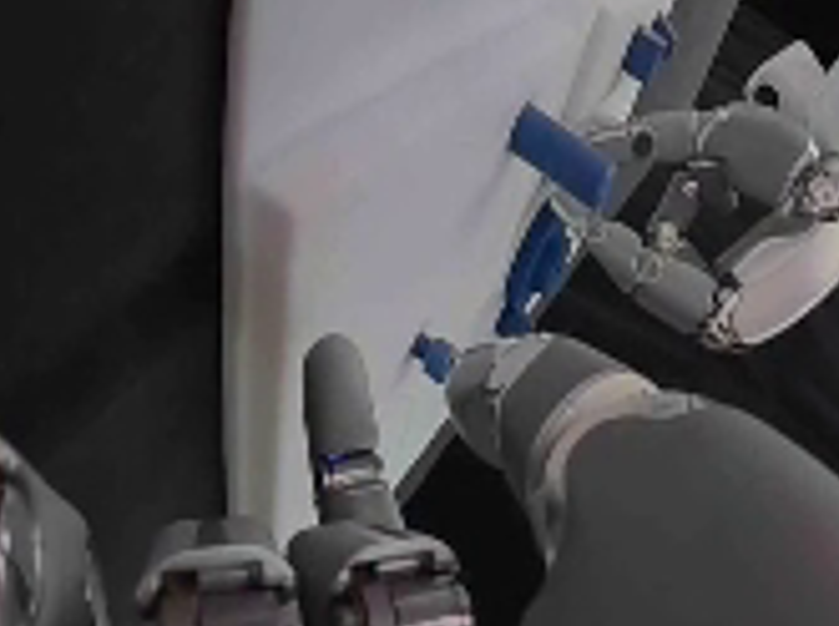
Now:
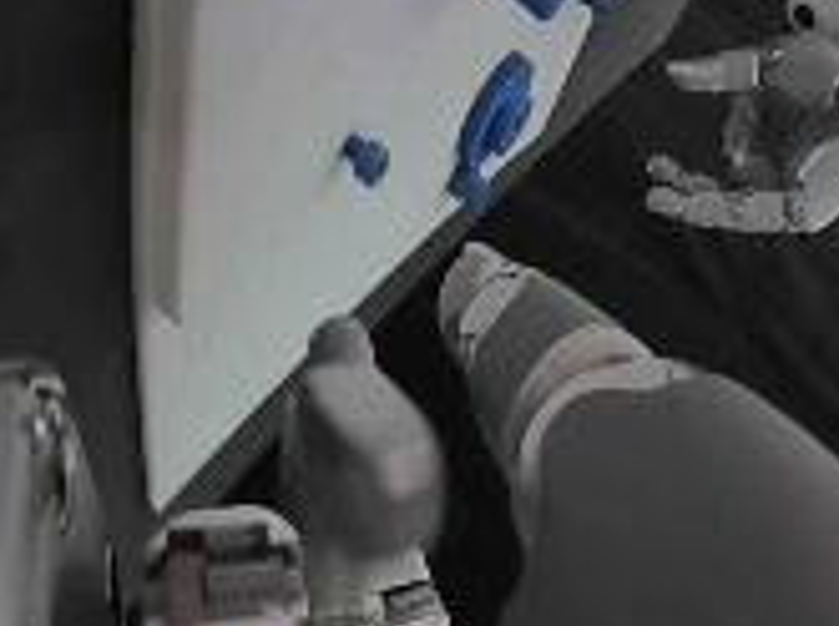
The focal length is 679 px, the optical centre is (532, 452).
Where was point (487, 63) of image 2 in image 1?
[526, 223]
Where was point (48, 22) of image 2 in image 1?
[147, 321]
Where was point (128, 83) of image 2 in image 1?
[219, 347]
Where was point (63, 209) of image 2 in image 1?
[165, 469]
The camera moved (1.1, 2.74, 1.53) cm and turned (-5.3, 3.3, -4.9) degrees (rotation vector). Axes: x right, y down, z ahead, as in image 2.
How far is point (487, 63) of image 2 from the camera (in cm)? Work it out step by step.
Match in image 1: (526, 223)
Lens distortion: too large to triangulate
Depth ~ 32.8 cm
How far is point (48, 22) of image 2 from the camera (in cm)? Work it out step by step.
Match in image 1: (147, 321)
Lens distortion: too large to triangulate
Depth ~ 10.2 cm
